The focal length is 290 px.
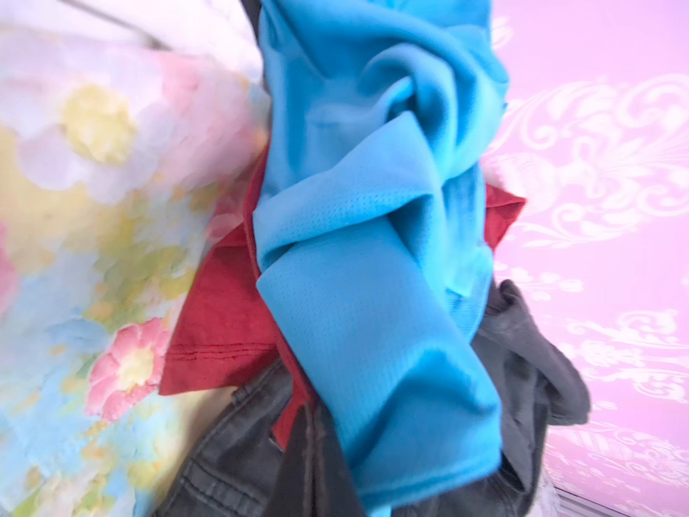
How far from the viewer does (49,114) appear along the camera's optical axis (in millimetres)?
73

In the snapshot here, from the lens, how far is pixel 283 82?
0.156m

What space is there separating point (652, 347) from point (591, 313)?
0.077 metres

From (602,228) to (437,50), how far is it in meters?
0.302

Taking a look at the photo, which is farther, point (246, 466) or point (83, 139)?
point (246, 466)

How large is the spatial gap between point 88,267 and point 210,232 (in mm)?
63

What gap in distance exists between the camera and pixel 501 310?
22.0cm

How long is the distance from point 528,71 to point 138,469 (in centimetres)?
39.4

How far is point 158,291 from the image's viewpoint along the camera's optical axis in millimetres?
134

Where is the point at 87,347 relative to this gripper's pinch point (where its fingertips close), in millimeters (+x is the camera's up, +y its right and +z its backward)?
(16, -94, -13)

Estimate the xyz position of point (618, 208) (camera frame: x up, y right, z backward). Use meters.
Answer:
(0.047, 0.270, -0.318)

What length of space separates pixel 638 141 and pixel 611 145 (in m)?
0.016

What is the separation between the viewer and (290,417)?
0.551 ft

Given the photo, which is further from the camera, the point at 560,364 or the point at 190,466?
the point at 560,364

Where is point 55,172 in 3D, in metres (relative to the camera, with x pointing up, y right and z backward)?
(0.024, -0.086, -0.077)

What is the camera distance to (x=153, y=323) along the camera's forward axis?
138 millimetres

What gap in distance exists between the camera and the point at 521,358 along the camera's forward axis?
0.253 meters

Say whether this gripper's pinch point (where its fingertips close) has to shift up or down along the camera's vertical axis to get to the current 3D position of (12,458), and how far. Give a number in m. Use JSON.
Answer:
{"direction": "down", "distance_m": 0.018}

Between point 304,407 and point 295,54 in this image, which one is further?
point 295,54

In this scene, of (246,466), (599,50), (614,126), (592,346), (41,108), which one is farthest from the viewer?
(592,346)

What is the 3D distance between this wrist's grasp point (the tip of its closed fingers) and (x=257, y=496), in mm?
104

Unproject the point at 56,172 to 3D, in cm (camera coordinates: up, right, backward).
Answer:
(2.4, -8.6, -7.7)

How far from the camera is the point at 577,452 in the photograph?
66.0 centimetres

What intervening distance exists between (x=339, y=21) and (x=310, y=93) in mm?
35

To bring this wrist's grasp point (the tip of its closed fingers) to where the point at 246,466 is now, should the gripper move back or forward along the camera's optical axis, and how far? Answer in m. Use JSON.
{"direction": "forward", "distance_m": 0.066}

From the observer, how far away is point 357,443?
0.269 ft

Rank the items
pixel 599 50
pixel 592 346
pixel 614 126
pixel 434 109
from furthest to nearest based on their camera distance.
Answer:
1. pixel 592 346
2. pixel 614 126
3. pixel 599 50
4. pixel 434 109
